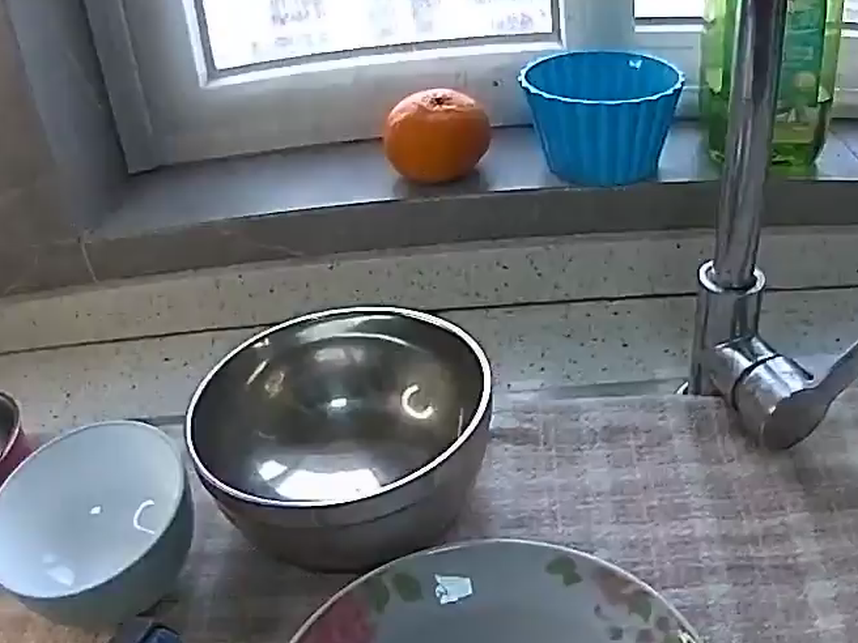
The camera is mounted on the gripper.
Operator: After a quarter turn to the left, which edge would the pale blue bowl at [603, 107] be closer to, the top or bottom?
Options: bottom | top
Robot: top
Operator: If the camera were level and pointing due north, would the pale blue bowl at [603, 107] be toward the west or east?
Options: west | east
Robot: east
